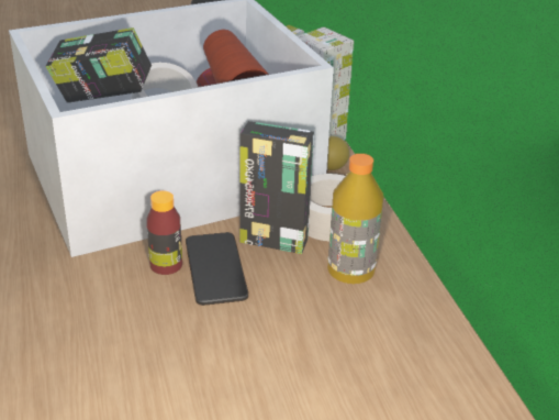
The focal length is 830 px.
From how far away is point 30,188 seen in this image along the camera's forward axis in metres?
1.308

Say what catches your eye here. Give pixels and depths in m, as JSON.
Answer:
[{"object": "bottle", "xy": [355, 223], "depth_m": 1.082}, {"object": "ball", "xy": [337, 153], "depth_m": 1.338}, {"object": "box", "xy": [275, 186], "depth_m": 1.136}]

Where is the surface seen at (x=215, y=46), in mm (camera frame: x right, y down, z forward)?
(-94, -240, 1223)

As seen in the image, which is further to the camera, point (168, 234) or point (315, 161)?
point (315, 161)

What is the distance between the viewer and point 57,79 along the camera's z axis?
1.212 meters

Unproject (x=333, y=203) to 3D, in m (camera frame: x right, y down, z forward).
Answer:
(0.071, -0.008, 1.095)

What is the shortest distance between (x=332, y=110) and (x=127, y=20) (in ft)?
1.187

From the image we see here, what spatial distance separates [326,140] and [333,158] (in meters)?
0.087

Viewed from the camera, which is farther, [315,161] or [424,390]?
[315,161]

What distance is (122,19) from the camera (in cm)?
132.0

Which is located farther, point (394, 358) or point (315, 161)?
point (315, 161)

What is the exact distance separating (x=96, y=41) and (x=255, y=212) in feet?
1.121

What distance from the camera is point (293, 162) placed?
1.106 m

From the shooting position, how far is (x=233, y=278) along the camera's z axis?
1.129m

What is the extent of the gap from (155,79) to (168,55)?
0.381 feet

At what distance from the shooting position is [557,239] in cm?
224.9

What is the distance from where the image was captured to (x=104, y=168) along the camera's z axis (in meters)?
1.117

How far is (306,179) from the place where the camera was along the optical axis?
112.4cm
